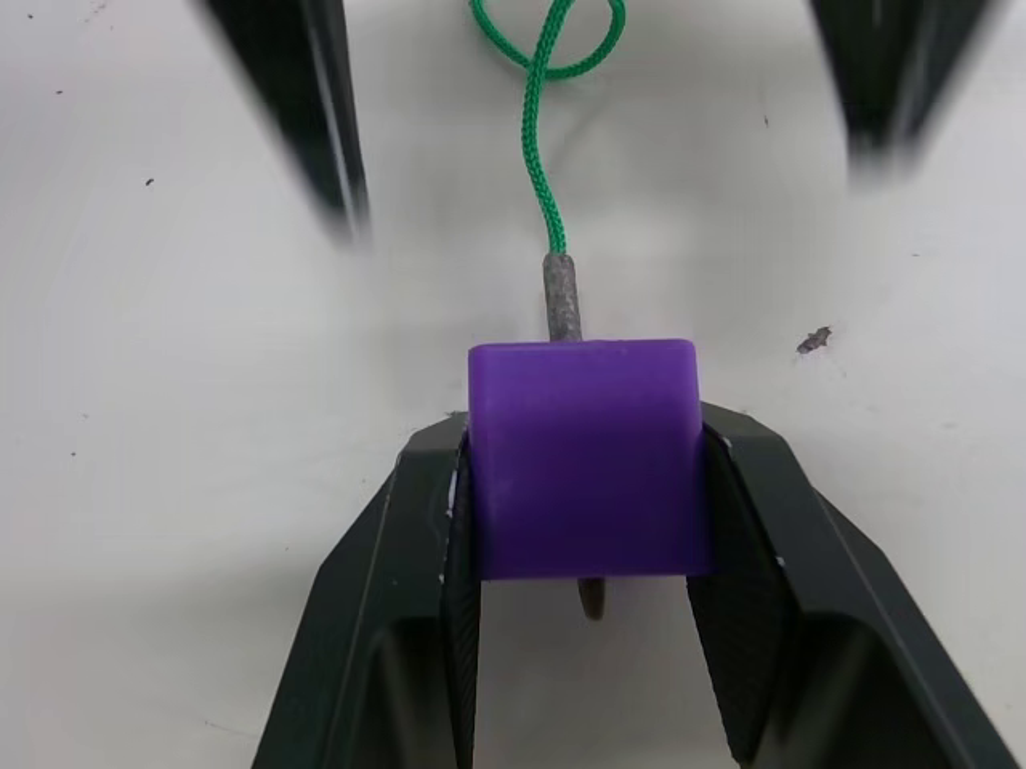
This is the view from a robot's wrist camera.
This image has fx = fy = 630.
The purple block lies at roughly 7.6 cm from the camera.
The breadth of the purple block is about 2.8 cm.
